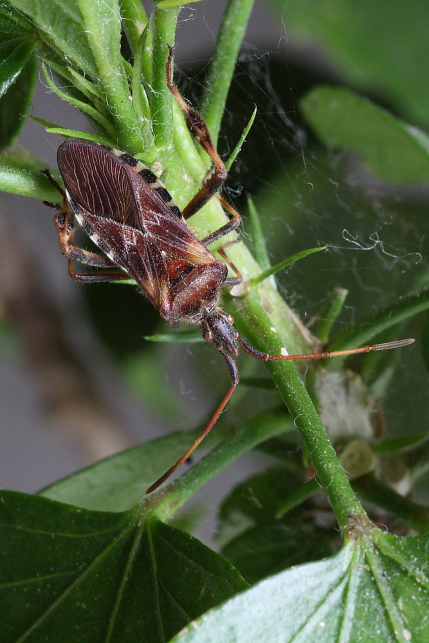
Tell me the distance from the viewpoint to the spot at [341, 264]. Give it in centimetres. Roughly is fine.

Roughly 7 cm from the viewpoint.

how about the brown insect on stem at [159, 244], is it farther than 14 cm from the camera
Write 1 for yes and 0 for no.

0

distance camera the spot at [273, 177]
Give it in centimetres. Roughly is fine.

Close to 7 cm.

